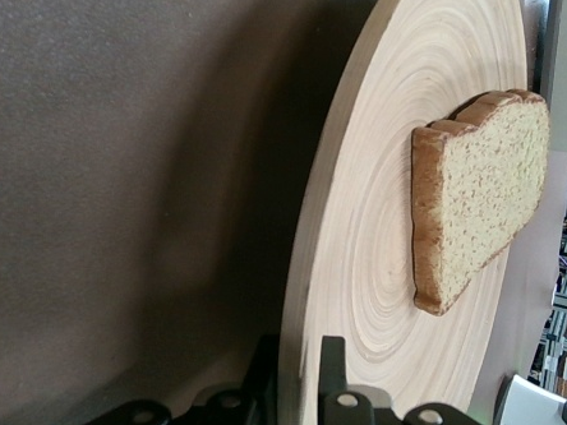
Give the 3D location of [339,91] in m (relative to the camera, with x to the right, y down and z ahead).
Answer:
(0.016, -0.035, 0.142)

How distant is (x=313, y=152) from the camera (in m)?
0.210

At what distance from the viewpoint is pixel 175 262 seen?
15.8cm

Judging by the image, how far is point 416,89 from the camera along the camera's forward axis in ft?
0.781

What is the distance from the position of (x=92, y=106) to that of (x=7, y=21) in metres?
0.026

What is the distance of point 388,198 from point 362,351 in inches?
3.08

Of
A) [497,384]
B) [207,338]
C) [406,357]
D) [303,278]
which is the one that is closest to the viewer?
[303,278]

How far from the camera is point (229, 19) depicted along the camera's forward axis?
6.19 inches

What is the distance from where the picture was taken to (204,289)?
17.0 cm

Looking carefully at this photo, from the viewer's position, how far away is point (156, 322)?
15.6cm

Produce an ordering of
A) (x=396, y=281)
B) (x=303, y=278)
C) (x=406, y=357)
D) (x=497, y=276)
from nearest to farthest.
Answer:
(x=303, y=278), (x=396, y=281), (x=406, y=357), (x=497, y=276)

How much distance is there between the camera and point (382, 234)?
246 mm

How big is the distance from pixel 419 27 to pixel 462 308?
213 mm

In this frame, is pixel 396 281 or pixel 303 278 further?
pixel 396 281

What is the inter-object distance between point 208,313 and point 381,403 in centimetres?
6.8

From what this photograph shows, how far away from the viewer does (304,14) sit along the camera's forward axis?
0.188 metres

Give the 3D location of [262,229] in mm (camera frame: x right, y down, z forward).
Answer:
(-8, 6, 190)

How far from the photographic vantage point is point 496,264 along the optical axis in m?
0.363

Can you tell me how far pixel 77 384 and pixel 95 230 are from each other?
4.1cm

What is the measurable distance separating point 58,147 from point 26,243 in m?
0.023

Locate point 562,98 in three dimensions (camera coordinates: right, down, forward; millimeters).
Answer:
(349, -142, 582)

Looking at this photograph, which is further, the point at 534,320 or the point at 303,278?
the point at 534,320
